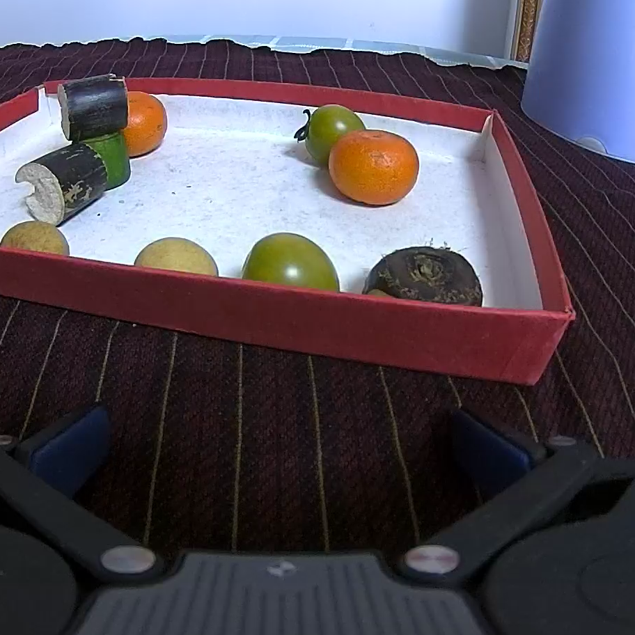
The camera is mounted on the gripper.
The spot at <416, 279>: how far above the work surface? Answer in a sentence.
It's 0.9in up.
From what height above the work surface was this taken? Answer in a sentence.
The camera is at 5.1in.
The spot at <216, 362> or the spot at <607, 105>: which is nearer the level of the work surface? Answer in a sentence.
The spot at <216, 362> is lower.
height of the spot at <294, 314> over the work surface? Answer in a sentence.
It's 0.8in up.
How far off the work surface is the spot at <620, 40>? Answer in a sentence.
It's 3.5in up.
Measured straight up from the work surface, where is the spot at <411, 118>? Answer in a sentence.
It's 0.9in up.
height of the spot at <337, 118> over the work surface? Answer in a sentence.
Its height is 1.2in.
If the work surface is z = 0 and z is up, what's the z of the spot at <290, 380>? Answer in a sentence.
Its height is 0.0in.
